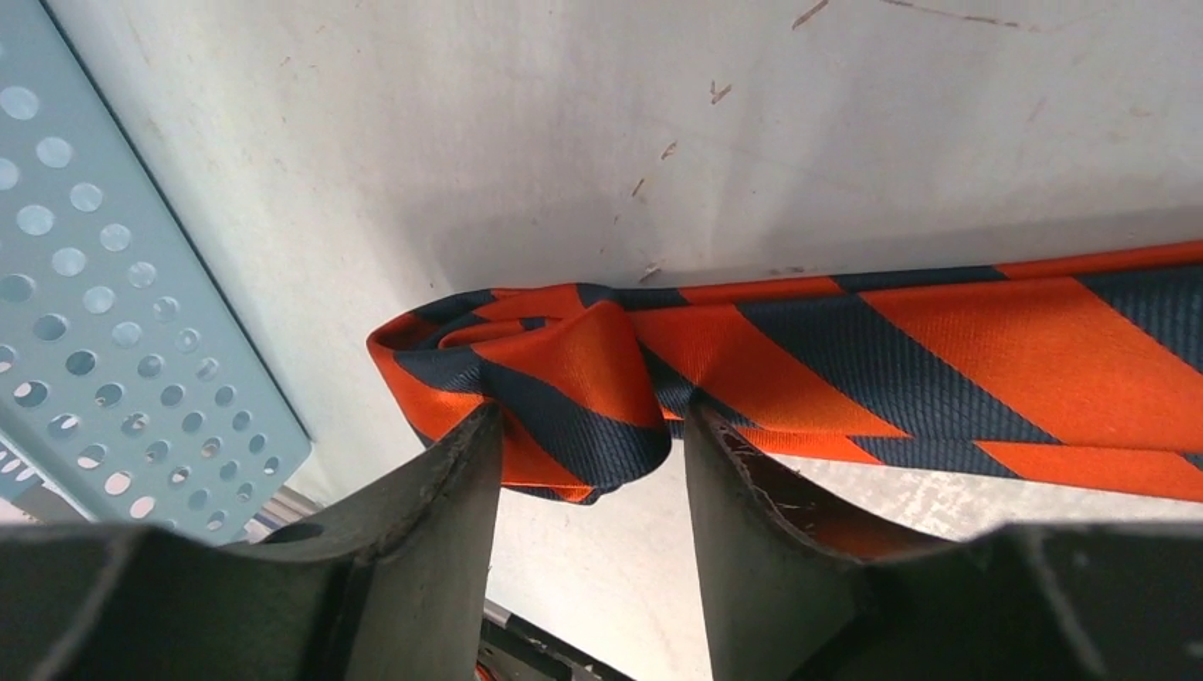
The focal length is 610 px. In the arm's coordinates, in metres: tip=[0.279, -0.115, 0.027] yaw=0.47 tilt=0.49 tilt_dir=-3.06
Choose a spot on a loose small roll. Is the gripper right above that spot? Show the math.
Loose small roll: pixel (568, 369)
Going straight down, the gripper lands at: (595, 414)
Error right in the image: about -0.002 m
Error up in the image: about 0.022 m
Image right, in the arm's axes = (cos(yaw), sin(yaw)) = (cos(0.47), sin(0.47)) = (0.892, 0.453)
Image up, in the arm's axes = (-sin(yaw), cos(yaw)) = (-0.453, 0.892)
Move = error right * image right + error up * image up = -0.002 * (0.892, 0.453) + 0.022 * (-0.453, 0.892) = (-0.012, 0.019) m
Target = tip + move = (0.279, -0.115) + (-0.012, 0.019) = (0.267, -0.096) m
Distance to move = sqrt((-0.012)^2 + 0.019^2) = 0.022 m
Lined up (within 0.02 m)? 0.022 >= 0.02, so no
